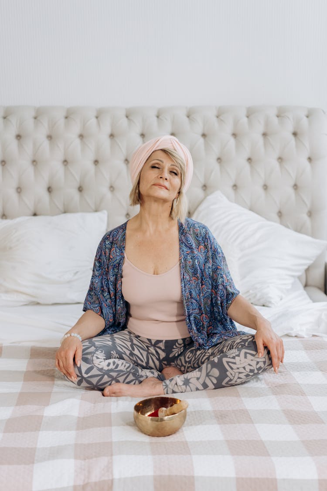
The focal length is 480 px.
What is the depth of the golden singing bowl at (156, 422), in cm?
124.6
